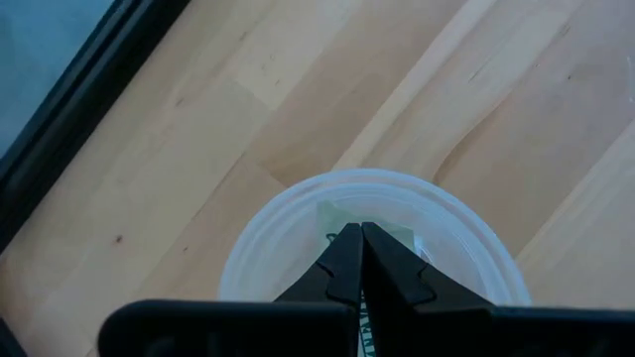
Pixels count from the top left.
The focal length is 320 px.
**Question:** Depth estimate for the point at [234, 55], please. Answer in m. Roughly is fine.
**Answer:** That's 0.19 m.

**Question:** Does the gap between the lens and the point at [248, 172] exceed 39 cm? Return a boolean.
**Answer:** False

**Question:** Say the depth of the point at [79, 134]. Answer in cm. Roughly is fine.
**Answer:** About 20 cm from the camera.

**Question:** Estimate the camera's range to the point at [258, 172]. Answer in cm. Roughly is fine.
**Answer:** 18 cm from the camera.

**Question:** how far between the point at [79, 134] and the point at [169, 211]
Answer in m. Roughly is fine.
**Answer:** 0.09 m or so.

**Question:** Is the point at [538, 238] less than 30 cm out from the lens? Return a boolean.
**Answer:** True

